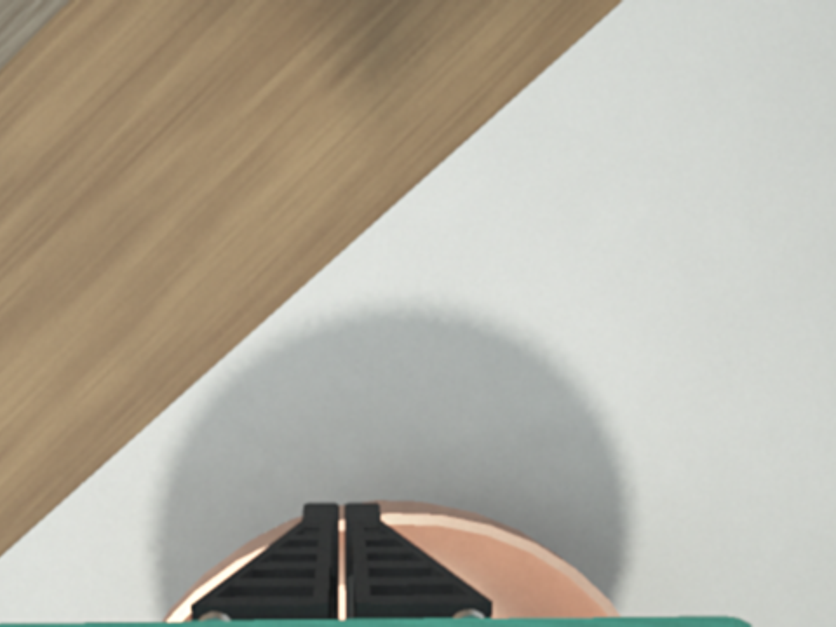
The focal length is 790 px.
Prompt: Find: distance between gripper tips and the point at (833,342). [centimetres] Format: JSON
Response: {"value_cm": 23.7}

Prompt: How deep is the point at (161,516) relative to the fingertips, in the gripper's pointing direction in centimetres? Format: JSON
Response: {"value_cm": 11.9}

Prompt: Where is the point at (161,516) left-right relative to the gripper fingers, and how far in centimetres? Format: JSON Count right as positive.
Response: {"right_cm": -6.5}

